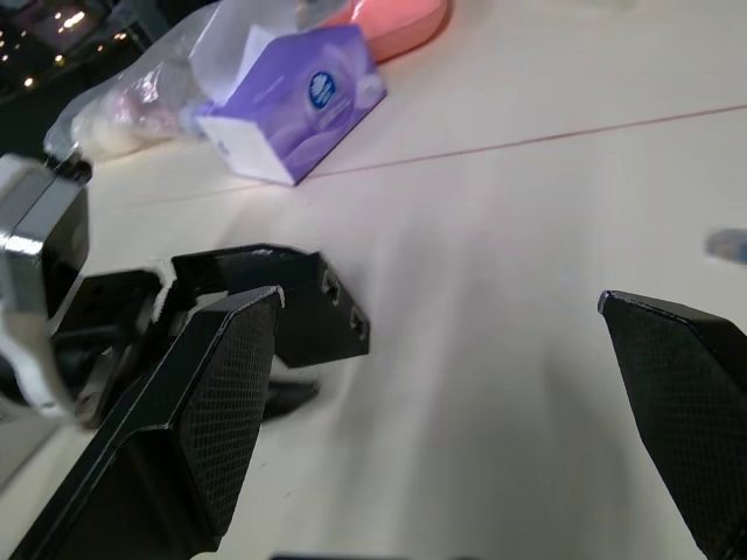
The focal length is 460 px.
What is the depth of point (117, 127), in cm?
51.3
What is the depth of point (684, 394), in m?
0.073
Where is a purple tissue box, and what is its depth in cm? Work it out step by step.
Pixel: (315, 82)
Endpoints: (229, 164), (364, 38)
Size in pixels = √((364 - 229)² + (164 - 38)²) = 185 px
Actual size ≈ 14.4 cm
Distance = focal length × actual size / size in pixels = 460 × 14.4 / 185 = 35.8 cm
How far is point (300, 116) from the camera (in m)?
0.332
